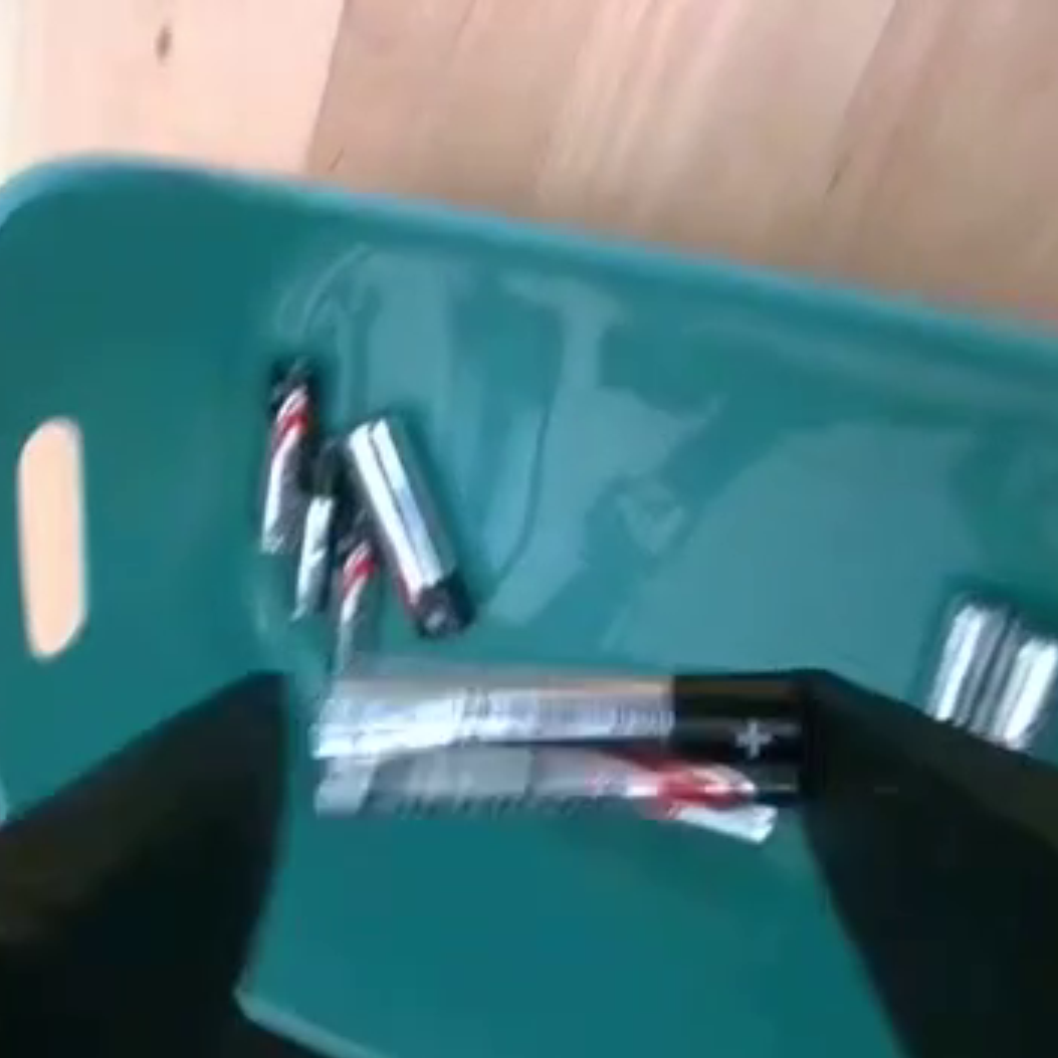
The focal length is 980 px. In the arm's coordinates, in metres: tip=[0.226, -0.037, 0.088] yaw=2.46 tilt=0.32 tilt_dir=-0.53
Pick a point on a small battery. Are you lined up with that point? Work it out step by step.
Small battery: pixel (384, 468)
Where the gripper would land: (539, 724)
Gap right in the picture ≈ -0.057 m
Gap up in the picture ≈ -0.005 m, after correcting for the viewing angle (in raw pixels, the point is above the landing spot)
Picture right, in the arm's axes = (cos(yaw), sin(yaw)) = (cos(2.46), sin(2.46)) = (-0.777, 0.630)
Picture up, in the arm's axes = (-sin(yaw), cos(yaw)) = (-0.630, -0.777)
Move = gap right × picture right + gap up × picture up = -0.057 × (-0.777, 0.630) + (-0.005) × (-0.630, -0.777) = (0.047, -0.032) m
New position = tip + move = (0.226, -0.037) + (0.047, -0.032) = (0.273, -0.069) m
Length of the move = √(0.047² + (-0.032)²) = 0.057 m
Lined up (within 0.02 m)? 0.057 ≥ 0.02, so no
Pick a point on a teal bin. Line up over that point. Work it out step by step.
Teal bin: pixel (752, 453)
Where the gripper would land: (539, 724)
Gap right in the picture ≈ 0.018 m
Gap up in the picture ≈ 0.004 m
Picture right, in the arm's axes = (cos(yaw), sin(yaw)) = (cos(2.46), sin(2.46)) = (-0.777, 0.630)
Picture up, in the arm's axes = (-sin(yaw), cos(yaw)) = (-0.630, -0.777)
Move = gap right × picture right + gap up × picture up = 0.018 × (-0.777, 0.630) + 0.004 × (-0.630, -0.777) = (-0.017, 0.008) m
New position = tip + move = (0.226, -0.037) + (-0.017, 0.008) = (0.209, -0.029) m
Length of the move = √((-0.017)² + 0.008²) = 0.019 m
Lined up to begin with (within 0.02 m)? 0.019 < 0.02, so yes
